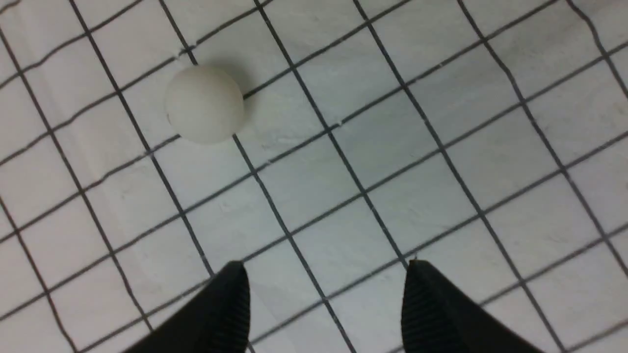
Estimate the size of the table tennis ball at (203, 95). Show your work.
Actual span: about 4.1 cm
Edges: (200, 65), (208, 143)
Span in pixels = sqrt((208 - 200)^2 + (143 - 65)^2) = 78 px
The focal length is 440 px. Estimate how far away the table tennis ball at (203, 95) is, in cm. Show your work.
Depth = focal length * actual span / span in pixels = 440 * 4.1 / 78 = 23.1 cm
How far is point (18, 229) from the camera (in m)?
0.26
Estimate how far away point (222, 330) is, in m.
0.09
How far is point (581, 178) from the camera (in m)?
0.22
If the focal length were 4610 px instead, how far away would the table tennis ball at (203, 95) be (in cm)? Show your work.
Depth = focal length * actual span / span in pixels = 4610 * 4.1 / 78 = 242.3 cm
